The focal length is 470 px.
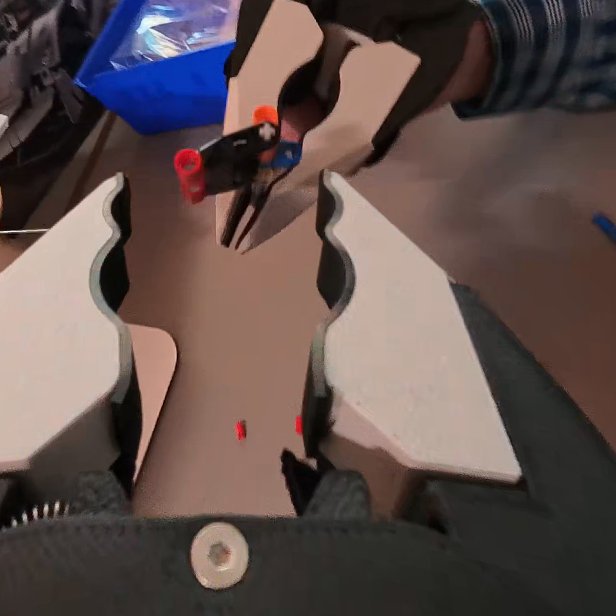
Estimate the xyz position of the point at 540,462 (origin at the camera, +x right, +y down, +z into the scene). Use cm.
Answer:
(2.9, 1.9, 7.2)

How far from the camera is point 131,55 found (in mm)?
437

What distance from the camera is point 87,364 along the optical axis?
7.2 centimetres

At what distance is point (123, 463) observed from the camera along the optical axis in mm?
341

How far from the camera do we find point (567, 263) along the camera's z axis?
0.309 metres

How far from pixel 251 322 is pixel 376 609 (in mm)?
318

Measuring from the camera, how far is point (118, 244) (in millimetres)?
96

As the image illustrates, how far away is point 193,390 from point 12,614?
32.1 centimetres

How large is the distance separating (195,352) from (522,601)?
336mm

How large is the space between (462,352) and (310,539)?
42mm

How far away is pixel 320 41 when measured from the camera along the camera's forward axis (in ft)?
0.573

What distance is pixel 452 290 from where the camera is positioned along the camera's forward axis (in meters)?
0.097

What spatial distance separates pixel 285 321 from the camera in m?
0.357

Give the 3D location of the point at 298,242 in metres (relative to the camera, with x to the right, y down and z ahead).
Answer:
(-0.011, -0.055, 0.380)

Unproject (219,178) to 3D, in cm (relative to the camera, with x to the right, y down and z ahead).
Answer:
(-2.7, -3.9, 13.5)

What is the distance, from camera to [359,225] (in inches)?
4.33
